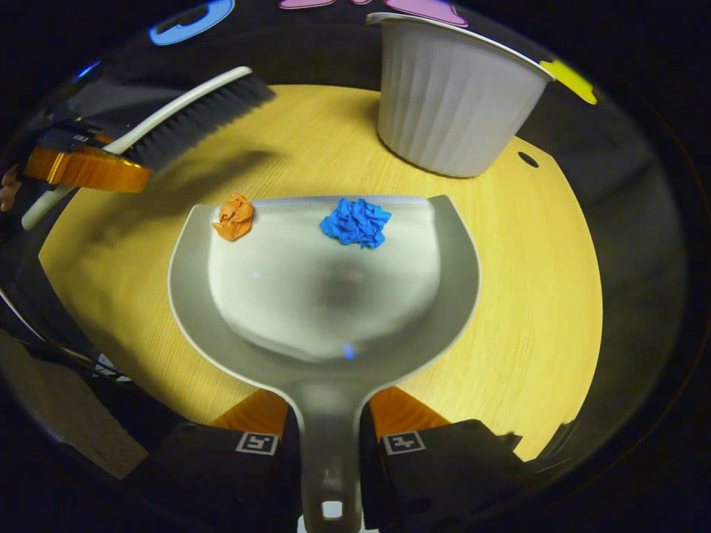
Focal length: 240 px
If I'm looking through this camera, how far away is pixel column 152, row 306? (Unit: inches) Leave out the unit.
7.0

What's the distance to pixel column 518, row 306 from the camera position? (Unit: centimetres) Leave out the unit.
20.9

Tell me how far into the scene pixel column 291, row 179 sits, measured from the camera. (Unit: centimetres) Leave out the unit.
25.9

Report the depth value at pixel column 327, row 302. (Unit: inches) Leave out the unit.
6.9

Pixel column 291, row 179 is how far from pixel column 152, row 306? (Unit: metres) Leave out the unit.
0.229

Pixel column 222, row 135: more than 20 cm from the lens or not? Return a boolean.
true

